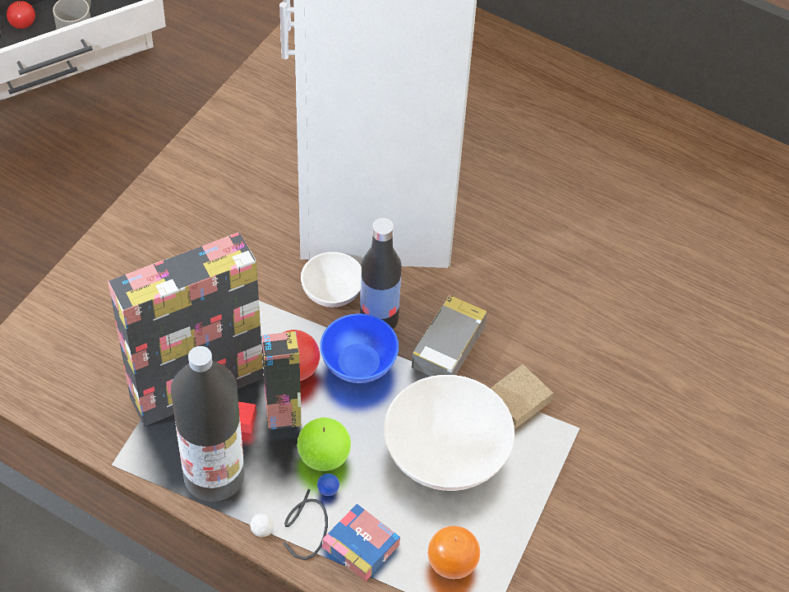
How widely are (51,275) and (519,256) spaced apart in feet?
2.435

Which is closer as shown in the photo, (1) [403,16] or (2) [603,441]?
(1) [403,16]

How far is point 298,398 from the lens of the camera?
2323 mm

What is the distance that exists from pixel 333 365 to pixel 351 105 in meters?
0.410

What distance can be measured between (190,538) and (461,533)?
1065 mm

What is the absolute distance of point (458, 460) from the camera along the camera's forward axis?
2.358m

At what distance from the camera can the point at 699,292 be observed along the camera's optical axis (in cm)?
255.7

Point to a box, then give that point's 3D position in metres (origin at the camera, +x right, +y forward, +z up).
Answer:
(449, 338), at (0.083, 2.436, -0.064)

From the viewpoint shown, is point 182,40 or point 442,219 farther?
point 182,40

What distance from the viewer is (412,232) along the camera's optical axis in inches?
98.30

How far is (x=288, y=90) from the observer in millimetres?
2781

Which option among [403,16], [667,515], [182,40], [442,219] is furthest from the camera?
[182,40]

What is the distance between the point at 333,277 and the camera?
2.546 meters

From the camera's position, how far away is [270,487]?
232.6 cm

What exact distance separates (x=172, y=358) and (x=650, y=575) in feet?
2.427

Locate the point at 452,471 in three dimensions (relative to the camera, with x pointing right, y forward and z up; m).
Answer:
(0.084, 2.346, -0.255)

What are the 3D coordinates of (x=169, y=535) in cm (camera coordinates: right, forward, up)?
(-44.0, 315.5, -46.9)

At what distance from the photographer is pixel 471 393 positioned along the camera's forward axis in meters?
2.387
